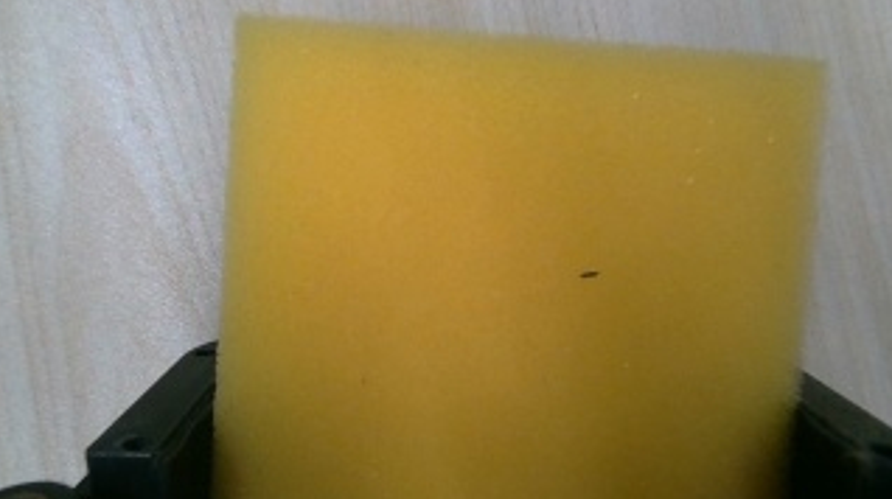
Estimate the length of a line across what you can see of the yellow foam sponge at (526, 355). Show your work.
True size ≈ 6.1 cm
Opposite edges: (222, 338), (793, 371)
Apparent size = √((793 - 222)² + (371 - 338)²) = 572 px
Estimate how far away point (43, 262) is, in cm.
10.4
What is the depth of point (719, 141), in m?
0.060
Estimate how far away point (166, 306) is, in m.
0.105
